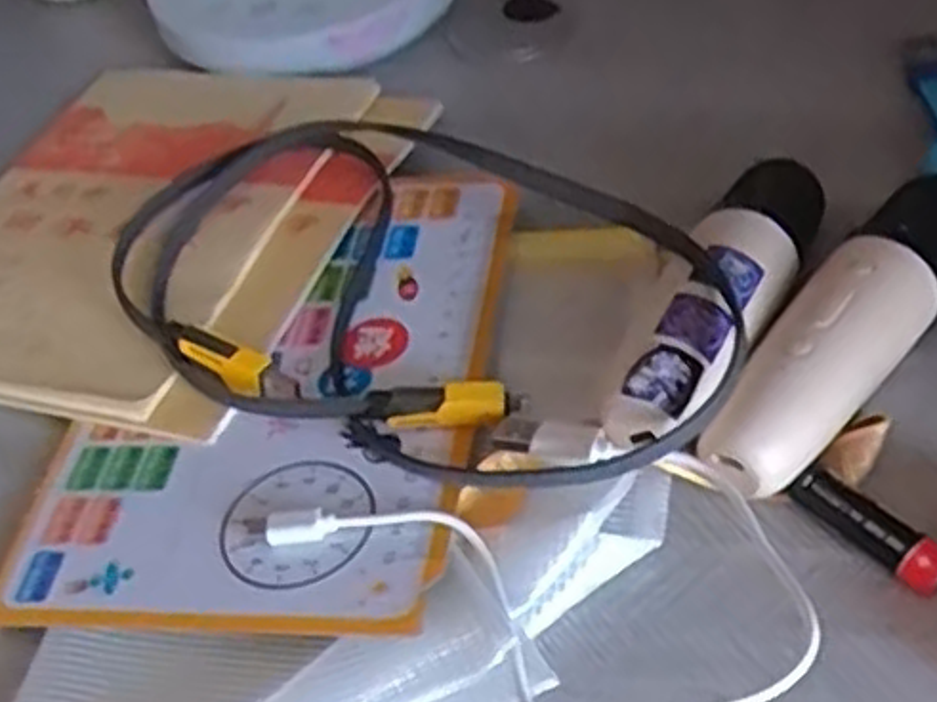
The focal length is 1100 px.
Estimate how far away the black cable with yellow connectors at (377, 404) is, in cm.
36.0
